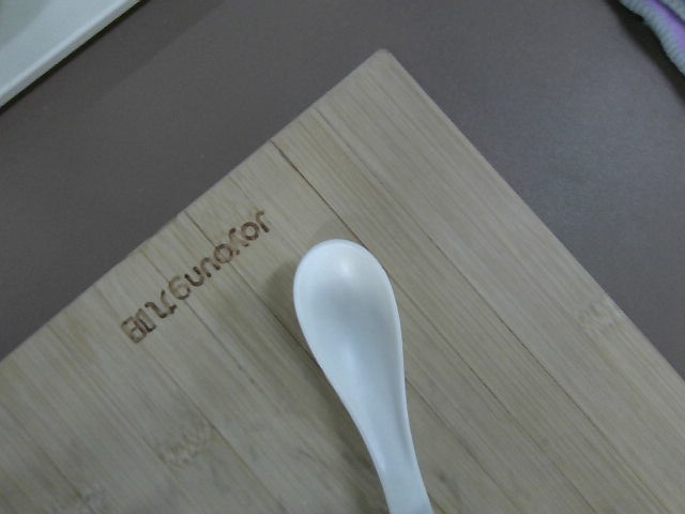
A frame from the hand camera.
Prompt: Tell me how far into the scene the point at (299, 129) sits, measured from the camera.
A: 4.4 inches
B: 14.1 inches
C: 7.9 inches
Response: C

Prompt: Give me the depth of the point at (347, 372).
A: 11.3 inches
B: 4.5 inches
C: 7.1 inches
Response: C

Prompt: Report the point-to-point distance between the point at (280, 216) and the point at (386, 368).
A: 2.8 inches
B: 5.3 inches
Response: A

